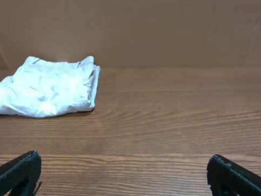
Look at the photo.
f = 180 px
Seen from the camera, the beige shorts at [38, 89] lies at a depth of 41.1 cm.
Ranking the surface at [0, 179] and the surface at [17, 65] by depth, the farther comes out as the surface at [17, 65].
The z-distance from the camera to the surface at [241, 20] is 51.9 cm.
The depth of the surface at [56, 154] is 29.3 cm.
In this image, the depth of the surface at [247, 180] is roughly 6.7 cm.
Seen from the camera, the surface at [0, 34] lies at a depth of 54.1 cm.
